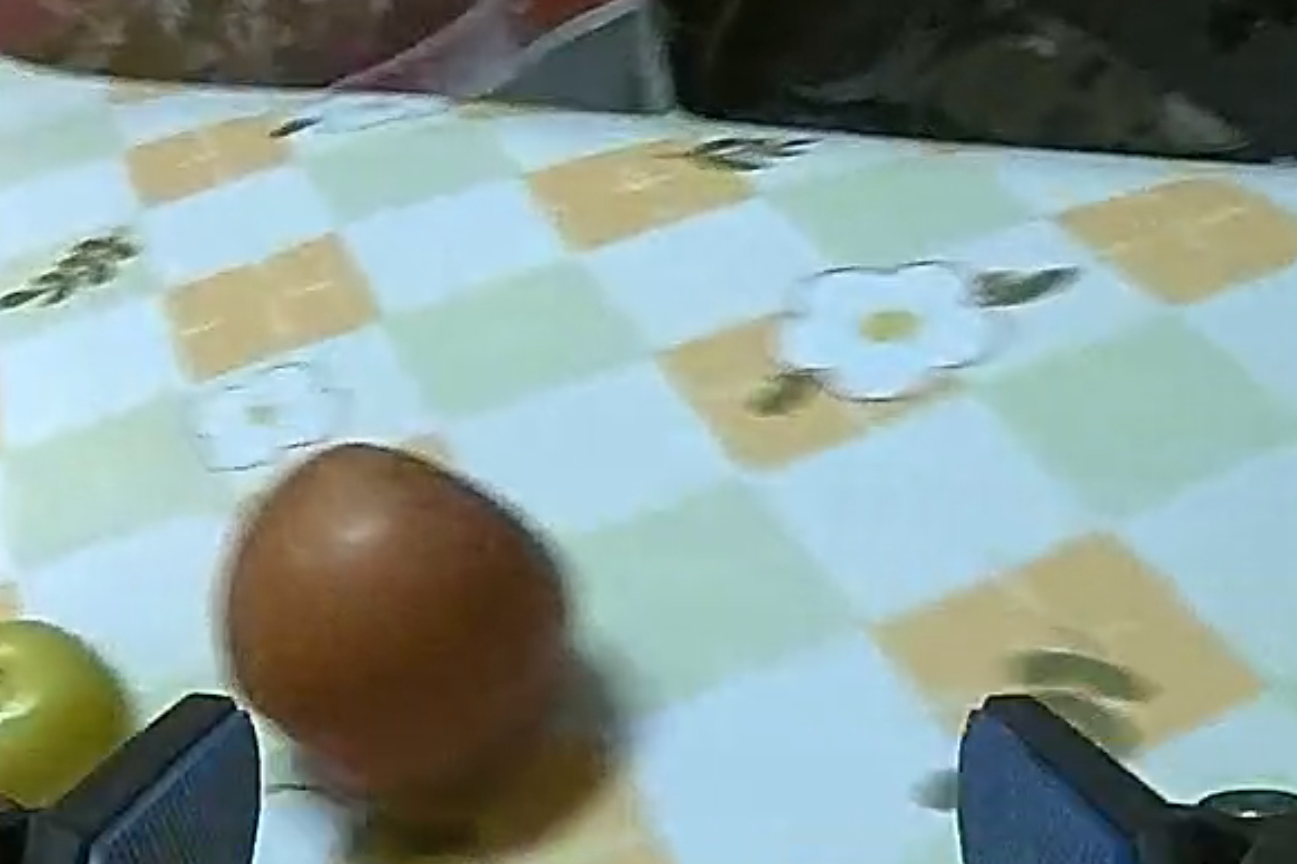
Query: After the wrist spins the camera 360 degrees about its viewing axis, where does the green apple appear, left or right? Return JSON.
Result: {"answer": "left"}
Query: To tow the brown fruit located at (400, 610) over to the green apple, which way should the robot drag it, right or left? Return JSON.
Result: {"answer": "left"}
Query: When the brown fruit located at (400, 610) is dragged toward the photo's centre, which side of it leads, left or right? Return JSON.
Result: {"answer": "right"}
